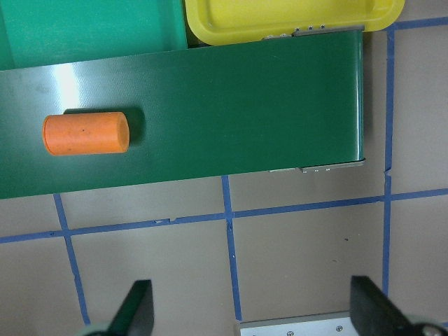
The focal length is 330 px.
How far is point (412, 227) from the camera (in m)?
0.50
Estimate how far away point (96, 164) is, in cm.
39.0
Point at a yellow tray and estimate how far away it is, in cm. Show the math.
Position in the image: (218, 21)
Edges: (188, 22), (392, 22)
Apparent size = 392 - 188 = 204 px
Physical size ≈ 24.8 cm
Depth = focal length * physical size / apparent size = 330 * 24.8 / 204 = 40.1 cm
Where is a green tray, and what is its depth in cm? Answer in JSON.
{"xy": [44, 31], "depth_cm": 41.7}
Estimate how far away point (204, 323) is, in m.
0.53
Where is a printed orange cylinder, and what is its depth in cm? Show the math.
Position in the image: (81, 133)
Edges: (42, 136), (129, 131)
Apparent size = sqrt((129 - 42)^2 + (136 - 131)^2) = 87 px
Physical size ≈ 9.1 cm
Depth = focal length * physical size / apparent size = 330 * 9.1 / 87 = 34.5 cm
